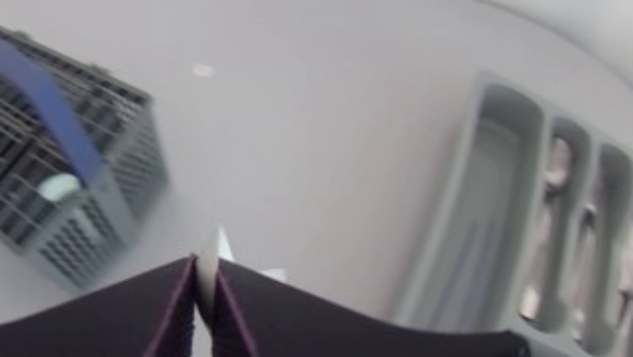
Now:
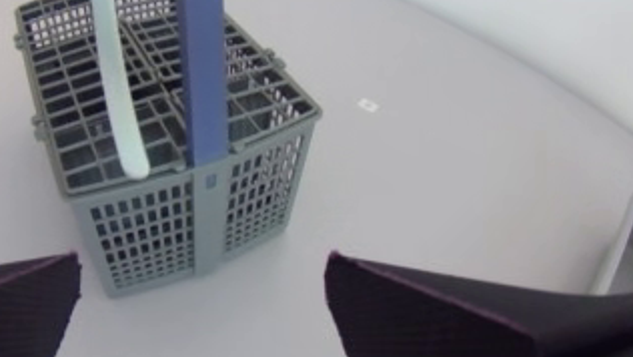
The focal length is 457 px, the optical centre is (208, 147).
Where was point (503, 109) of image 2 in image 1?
[336, 25]
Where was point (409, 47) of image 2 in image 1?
out of view
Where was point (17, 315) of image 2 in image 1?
on the gripper
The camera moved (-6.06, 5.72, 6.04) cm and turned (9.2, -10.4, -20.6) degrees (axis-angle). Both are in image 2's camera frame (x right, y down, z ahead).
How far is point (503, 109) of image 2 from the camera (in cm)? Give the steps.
In image 1: (336, 25)
Lens distortion: too large to triangulate
Depth by eye ≈ 44.1 cm
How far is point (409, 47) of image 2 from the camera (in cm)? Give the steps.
In image 1: out of view, so can't triangulate
Depth by eye ≈ 51.8 cm
